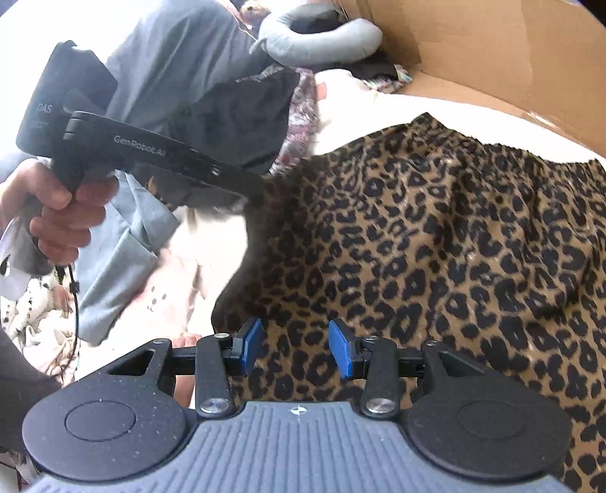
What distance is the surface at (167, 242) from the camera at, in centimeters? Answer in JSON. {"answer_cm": 47.6}
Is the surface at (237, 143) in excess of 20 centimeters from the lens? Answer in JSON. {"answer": true}
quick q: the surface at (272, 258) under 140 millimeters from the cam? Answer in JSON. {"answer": false}
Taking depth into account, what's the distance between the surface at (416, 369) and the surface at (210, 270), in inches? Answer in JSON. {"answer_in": 13.8}
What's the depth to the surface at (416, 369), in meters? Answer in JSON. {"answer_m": 0.084}
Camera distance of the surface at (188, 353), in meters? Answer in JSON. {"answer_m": 0.084}
